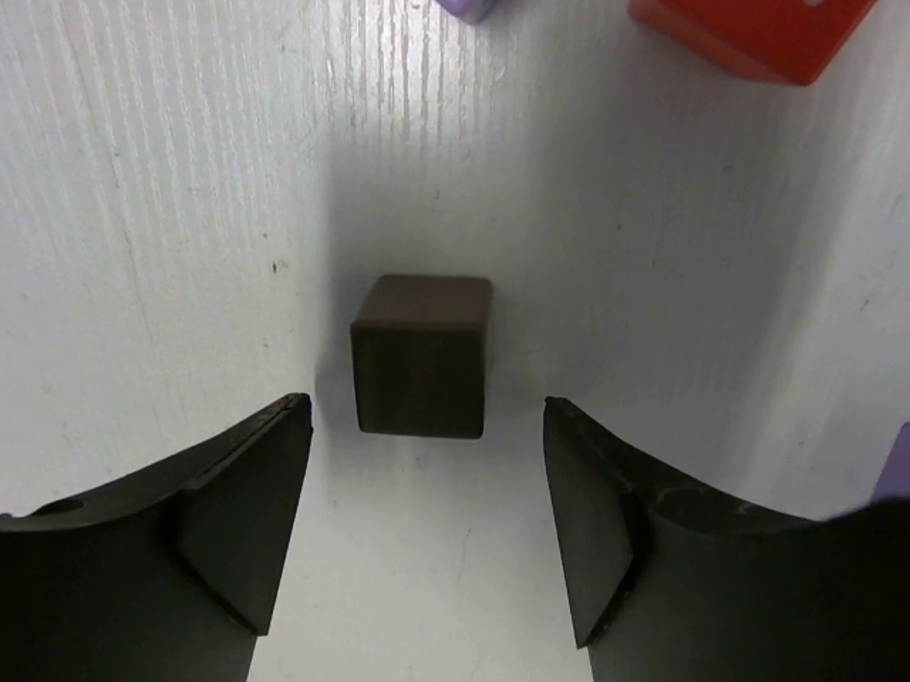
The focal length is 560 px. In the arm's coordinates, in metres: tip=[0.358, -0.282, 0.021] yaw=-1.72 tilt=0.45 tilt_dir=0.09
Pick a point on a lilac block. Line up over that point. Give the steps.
Lilac block: pixel (892, 483)
Going straight down, the gripper lands at: (429, 393)
Offset right in the picture ≈ 0.125 m
Offset up in the picture ≈ -0.019 m
Picture right, in the arm's axes = (cos(yaw), sin(yaw)) = (cos(-1.72), sin(-1.72)) = (-0.149, -0.989)
Picture up, in the arm's axes = (-sin(yaw), cos(yaw)) = (0.989, -0.149)
Move = offset right * picture right + offset up * picture up = 0.125 * (-0.149, -0.989) + (-0.019) * (0.989, -0.149) = (-0.037, -0.121) m
New position = tip + move = (0.358, -0.282) + (-0.037, -0.121) = (0.321, -0.403) m
Distance to move = sqrt((-0.037)^2 + (-0.121)^2) = 0.127 m
Lined up before the move (within 0.02 m)? 0.127 >= 0.02, so no
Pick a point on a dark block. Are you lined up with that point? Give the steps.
Dark block: pixel (418, 330)
Going straight down, the gripper lands at: (429, 393)
Offset right in the picture ≈ 0.002 m
Offset up in the picture ≈ 0.032 m
Picture right, in the arm's axes = (cos(yaw), sin(yaw)) = (cos(-1.72), sin(-1.72)) = (-0.149, -0.989)
Picture up, in the arm's axes = (-sin(yaw), cos(yaw)) = (0.989, -0.149)
Move = offset right * picture right + offset up * picture up = 0.002 * (-0.149, -0.989) + 0.032 * (0.989, -0.149) = (0.031, -0.007) m
New position = tip + move = (0.358, -0.282) + (0.031, -0.007) = (0.389, -0.289) m
Distance to move = sqrt(0.031^2 + (-0.007)^2) = 0.032 m
Lined up (within 0.02 m)? 0.032 >= 0.02, so no
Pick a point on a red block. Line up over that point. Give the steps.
Red block: pixel (782, 41)
Going straight down, the gripper lands at: (429, 393)
Offset right in the picture ≈ 0.061 m
Offset up in the picture ≈ 0.085 m
Picture right, in the arm's axes = (cos(yaw), sin(yaw)) = (cos(-1.72), sin(-1.72)) = (-0.149, -0.989)
Picture up, in the arm's axes = (-sin(yaw), cos(yaw)) = (0.989, -0.149)
Move = offset right * picture right + offset up * picture up = 0.061 * (-0.149, -0.989) + 0.085 * (0.989, -0.149) = (0.075, -0.073) m
New position = tip + move = (0.358, -0.282) + (0.075, -0.073) = (0.433, -0.355) m
Distance to move = sqrt(0.075^2 + (-0.073)^2) = 0.105 m
Lined up before the move (within 0.02 m)? 0.105 >= 0.02, so no
